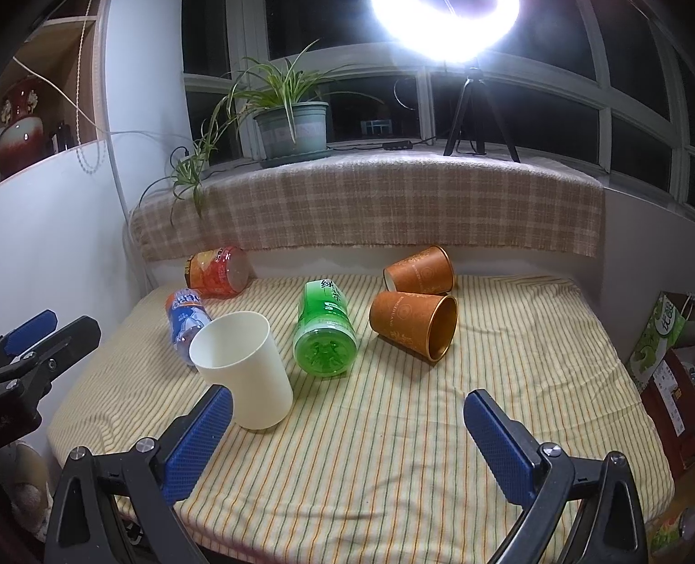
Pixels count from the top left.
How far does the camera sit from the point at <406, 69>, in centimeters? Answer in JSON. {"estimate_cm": 87.4}
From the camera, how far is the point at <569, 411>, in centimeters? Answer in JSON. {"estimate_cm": 19.7}
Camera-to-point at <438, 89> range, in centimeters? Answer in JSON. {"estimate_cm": 89.4}
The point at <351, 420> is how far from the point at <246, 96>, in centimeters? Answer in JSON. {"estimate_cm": 55.1}
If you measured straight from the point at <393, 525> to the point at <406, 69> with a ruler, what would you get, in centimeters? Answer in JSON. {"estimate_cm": 129.3}
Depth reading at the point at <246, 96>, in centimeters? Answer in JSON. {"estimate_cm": 41.8}
